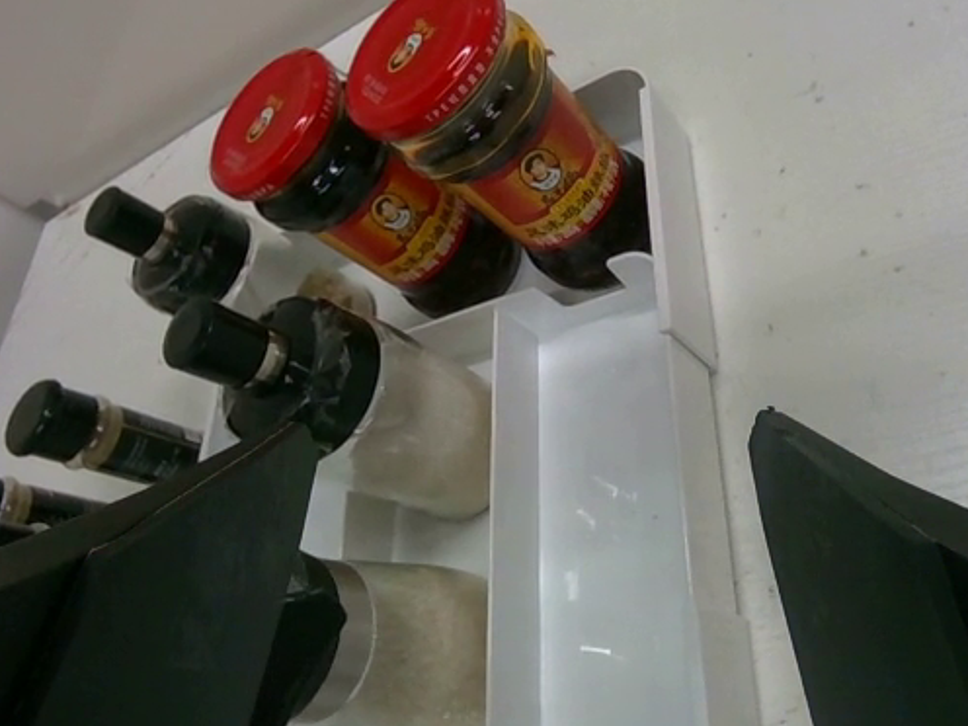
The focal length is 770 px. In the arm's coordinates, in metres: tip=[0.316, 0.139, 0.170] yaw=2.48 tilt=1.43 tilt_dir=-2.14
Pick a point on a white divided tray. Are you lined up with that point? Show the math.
White divided tray: at (619, 650)
Going straight down, the gripper lands at: (788, 578)
Gap right in the picture ≈ -0.064 m
Gap up in the picture ≈ -0.017 m
Picture right, in the arm's axes = (cos(yaw), sin(yaw)) = (cos(2.48), sin(2.48)) = (-0.789, 0.614)
Picture up, in the arm's axes = (-sin(yaw), cos(yaw)) = (-0.614, -0.789)
Move = gap right × picture right + gap up × picture up = -0.064 × (-0.789, 0.614) + (-0.017) × (-0.614, -0.789) = (0.061, -0.026) m
Goal = tip + move = (0.316, 0.139) + (0.061, -0.026) = (0.377, 0.113) m
Length of the move = √(0.061² + (-0.026)²) = 0.066 m
Lined up (within 0.02 m)? 0.066 ≥ 0.02, so no
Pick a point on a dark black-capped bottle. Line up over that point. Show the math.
Dark black-capped bottle: at (190, 248)
Going straight down, the gripper lands at: (788, 578)
Gap right in the picture ≈ -0.211 m
Gap up in the picture ≈ 0.154 m
Picture right, in the arm's axes = (cos(yaw), sin(yaw)) = (cos(2.48), sin(2.48)) = (-0.789, 0.614)
Picture up, in the arm's axes = (-sin(yaw), cos(yaw)) = (-0.614, -0.789)
Move = gap right × picture right + gap up × picture up = -0.211 × (-0.789, 0.614) + 0.154 × (-0.614, -0.789) = (0.072, -0.251) m
Goal = tip + move = (0.316, 0.139) + (0.072, -0.251) = (0.388, -0.112) m
Length of the move = √(0.072² + (-0.251)²) = 0.261 m
Lined up before moving (within 0.02 m)? 0.261 ≥ 0.02, so no
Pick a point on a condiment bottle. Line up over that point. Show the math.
Condiment bottle: at (69, 426)
Going straight down, the gripper lands at: (788, 578)
Gap right in the picture ≈ -0.322 m
Gap up in the picture ≈ 0.101 m
Picture right, in the arm's axes = (cos(yaw), sin(yaw)) = (cos(2.48), sin(2.48)) = (-0.789, 0.614)
Picture up, in the arm's axes = (-sin(yaw), cos(yaw)) = (-0.614, -0.789)
Move = gap right × picture right + gap up × picture up = -0.322 × (-0.789, 0.614) + 0.101 × (-0.614, -0.789) = (0.192, -0.277) m
Goal = tip + move = (0.316, 0.139) + (0.192, -0.277) = (0.508, -0.138) m
Length of the move = √(0.192² + (-0.277)²) = 0.337 m
Lined up before moving (within 0.02 m)? 0.337 ≥ 0.02, so no
